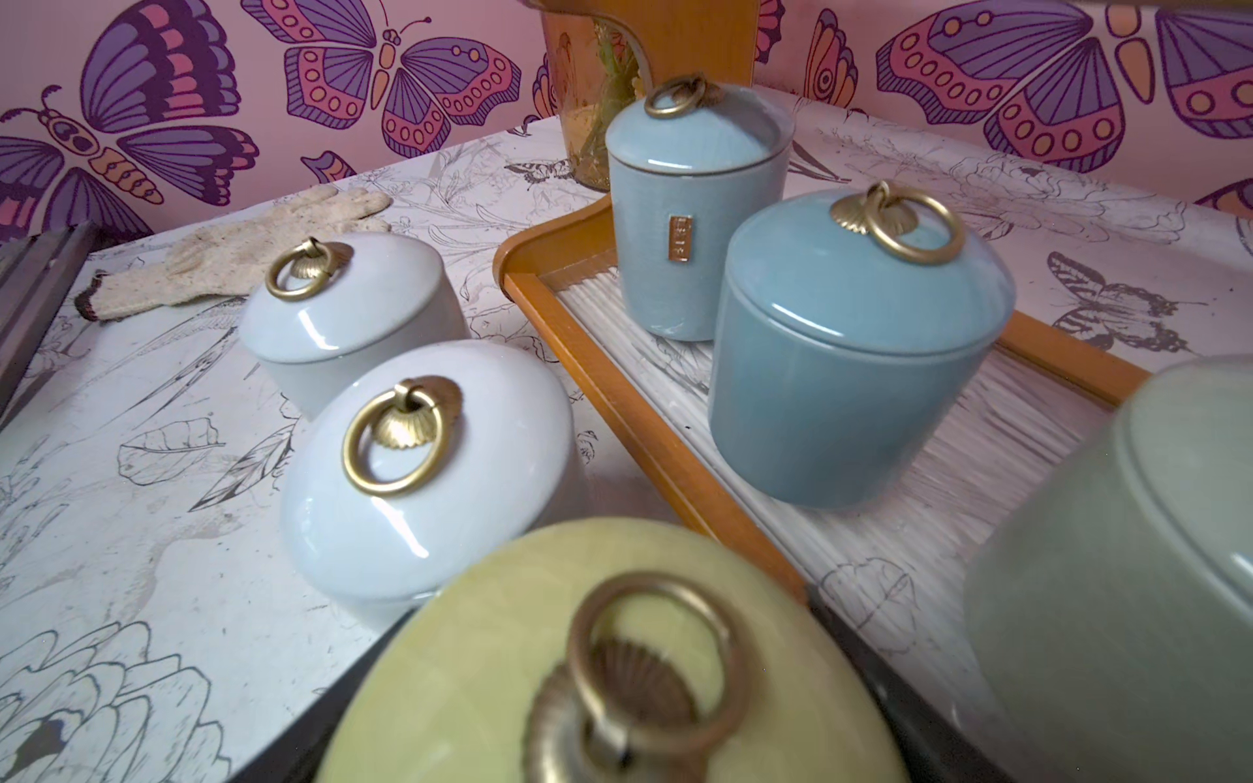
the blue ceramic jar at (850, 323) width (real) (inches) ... 2.9
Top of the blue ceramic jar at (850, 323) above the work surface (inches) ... 4.2
